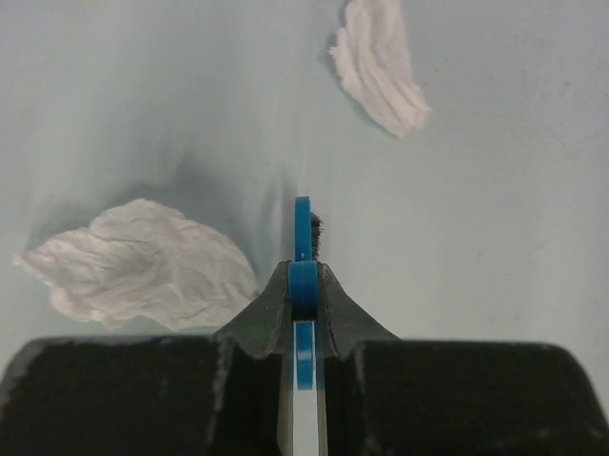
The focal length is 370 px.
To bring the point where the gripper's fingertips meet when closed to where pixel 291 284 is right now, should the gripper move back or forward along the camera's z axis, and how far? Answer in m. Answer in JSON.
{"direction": "back", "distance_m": 0.030}

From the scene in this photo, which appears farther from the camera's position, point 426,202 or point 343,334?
point 426,202

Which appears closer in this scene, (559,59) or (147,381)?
(147,381)

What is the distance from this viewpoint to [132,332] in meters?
0.24

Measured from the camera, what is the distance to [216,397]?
0.04 meters

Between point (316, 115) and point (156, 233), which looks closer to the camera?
point (156, 233)

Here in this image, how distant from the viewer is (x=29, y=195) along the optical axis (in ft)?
0.79

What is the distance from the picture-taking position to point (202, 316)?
9.56 inches

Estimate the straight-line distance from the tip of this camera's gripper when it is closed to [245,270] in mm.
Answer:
107

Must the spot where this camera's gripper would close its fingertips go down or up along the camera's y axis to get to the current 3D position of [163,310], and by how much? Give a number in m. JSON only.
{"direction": "down", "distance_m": 0.038}

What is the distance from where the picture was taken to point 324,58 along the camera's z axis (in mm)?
273

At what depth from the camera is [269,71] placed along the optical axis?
0.27m

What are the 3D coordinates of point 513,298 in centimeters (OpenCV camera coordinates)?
(15.2, 5.3, 26.5)

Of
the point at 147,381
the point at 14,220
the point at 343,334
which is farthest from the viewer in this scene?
the point at 14,220

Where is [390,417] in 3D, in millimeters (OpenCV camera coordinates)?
(9, 19, 36)

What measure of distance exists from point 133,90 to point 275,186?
118mm

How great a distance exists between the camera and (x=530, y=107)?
285mm

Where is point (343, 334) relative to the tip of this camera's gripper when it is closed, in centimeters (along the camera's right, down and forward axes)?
(1.0, 0.7, -7.0)

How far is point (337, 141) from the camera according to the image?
26.5 cm

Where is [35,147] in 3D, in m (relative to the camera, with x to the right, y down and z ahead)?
(-0.177, -0.052, 0.244)

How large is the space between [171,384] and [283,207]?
0.23 meters

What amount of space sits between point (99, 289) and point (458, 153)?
0.27m

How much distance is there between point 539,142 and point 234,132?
23.1 cm

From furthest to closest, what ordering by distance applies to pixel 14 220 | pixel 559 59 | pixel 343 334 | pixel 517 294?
1. pixel 559 59
2. pixel 517 294
3. pixel 14 220
4. pixel 343 334

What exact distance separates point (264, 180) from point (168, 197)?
2.54 inches

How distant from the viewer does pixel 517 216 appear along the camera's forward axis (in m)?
0.27

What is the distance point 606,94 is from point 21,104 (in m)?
0.44
